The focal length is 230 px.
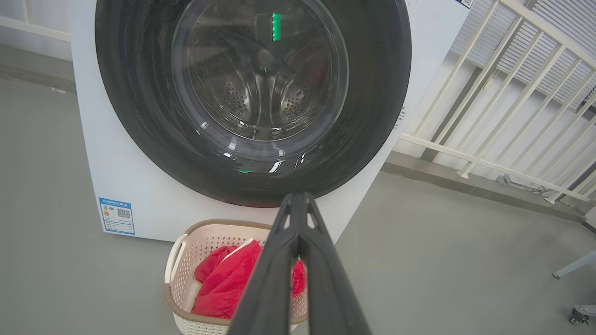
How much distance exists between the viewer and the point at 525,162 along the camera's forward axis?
1563 millimetres

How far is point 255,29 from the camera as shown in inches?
13.72

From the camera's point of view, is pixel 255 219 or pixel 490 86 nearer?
pixel 255 219

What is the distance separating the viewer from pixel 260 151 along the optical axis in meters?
0.457

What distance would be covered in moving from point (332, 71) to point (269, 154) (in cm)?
19.3

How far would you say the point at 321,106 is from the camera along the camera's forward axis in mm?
425

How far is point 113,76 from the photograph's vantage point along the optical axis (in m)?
0.329

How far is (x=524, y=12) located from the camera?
3.415ft

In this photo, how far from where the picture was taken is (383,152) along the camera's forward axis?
45.5 cm

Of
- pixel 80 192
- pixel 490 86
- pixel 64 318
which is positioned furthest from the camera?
pixel 490 86

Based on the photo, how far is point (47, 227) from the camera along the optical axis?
460mm

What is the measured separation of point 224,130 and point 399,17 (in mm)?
341

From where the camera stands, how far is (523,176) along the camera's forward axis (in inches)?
62.98

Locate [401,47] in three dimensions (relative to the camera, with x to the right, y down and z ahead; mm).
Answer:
(154, -199, 335)

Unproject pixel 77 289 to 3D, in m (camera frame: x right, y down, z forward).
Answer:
(-0.414, 0.206, 0.398)

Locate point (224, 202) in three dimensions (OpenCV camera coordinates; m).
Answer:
(-0.165, 0.053, 0.502)

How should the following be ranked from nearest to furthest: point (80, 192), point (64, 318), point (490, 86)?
point (64, 318) → point (80, 192) → point (490, 86)

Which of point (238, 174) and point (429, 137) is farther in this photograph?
point (429, 137)

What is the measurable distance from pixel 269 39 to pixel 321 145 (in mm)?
205

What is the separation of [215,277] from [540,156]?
2207 mm

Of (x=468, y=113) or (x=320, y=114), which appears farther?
(x=468, y=113)

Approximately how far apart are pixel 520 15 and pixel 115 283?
191.0cm

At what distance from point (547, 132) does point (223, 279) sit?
84.85 inches
